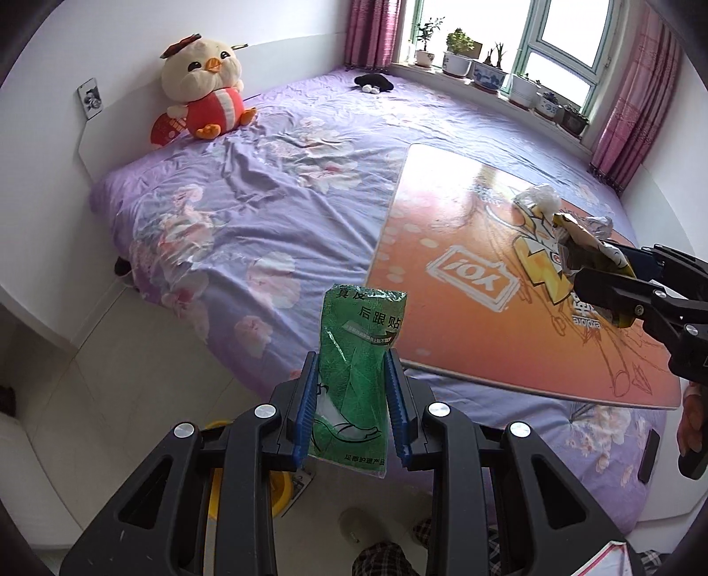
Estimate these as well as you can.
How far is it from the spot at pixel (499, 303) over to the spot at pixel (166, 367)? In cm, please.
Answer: 111 centimeters
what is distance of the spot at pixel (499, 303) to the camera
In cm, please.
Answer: 23 centimeters
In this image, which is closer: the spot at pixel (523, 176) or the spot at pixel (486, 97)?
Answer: The spot at pixel (523, 176)
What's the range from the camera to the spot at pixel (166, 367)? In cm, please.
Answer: 85 centimeters
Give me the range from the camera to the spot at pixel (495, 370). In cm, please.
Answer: 19 centimeters
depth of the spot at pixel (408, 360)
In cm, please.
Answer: 19 centimeters
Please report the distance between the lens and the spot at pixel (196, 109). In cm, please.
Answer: 70 centimeters
